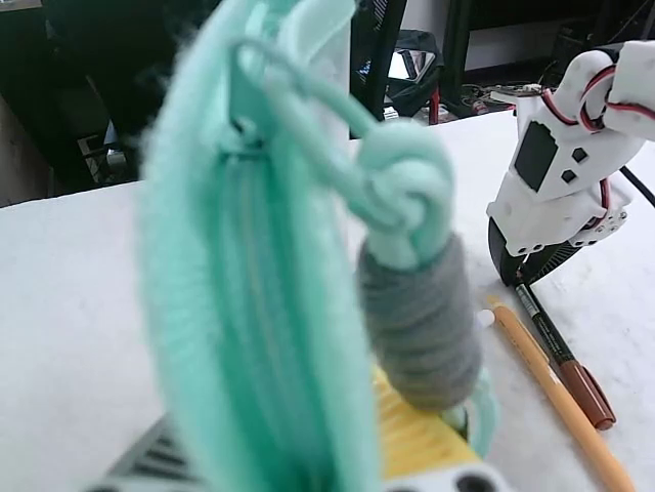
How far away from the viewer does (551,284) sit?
34.0 centimetres

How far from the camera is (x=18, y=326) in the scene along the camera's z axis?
0.315 m

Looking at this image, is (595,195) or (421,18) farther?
(421,18)

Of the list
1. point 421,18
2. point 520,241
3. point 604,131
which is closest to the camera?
point 604,131

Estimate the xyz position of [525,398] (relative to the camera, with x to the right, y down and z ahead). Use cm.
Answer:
(11.5, 8.8, 27.0)

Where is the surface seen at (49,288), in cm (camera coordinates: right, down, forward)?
(-20.4, 3.0, 34.1)

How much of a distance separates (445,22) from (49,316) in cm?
176.9

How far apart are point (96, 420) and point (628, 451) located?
0.951ft

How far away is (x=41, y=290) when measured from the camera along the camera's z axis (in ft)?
1.113

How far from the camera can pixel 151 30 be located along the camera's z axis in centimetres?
49.3

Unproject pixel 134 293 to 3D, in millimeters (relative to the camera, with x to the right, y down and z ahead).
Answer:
(-140, 34, 336)

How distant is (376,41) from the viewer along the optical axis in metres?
0.643

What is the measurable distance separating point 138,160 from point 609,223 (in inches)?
22.36

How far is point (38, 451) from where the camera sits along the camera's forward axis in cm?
24.8

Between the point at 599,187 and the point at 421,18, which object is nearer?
the point at 599,187

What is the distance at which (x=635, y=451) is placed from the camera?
0.798 feet

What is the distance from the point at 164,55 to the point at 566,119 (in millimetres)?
448

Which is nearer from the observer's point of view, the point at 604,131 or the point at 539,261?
the point at 604,131

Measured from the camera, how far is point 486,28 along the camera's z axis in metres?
1.779

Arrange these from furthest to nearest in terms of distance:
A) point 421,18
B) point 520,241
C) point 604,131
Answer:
point 421,18
point 520,241
point 604,131

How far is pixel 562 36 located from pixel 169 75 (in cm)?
177.0

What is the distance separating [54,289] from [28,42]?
0.800 m

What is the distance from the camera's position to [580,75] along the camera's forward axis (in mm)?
217
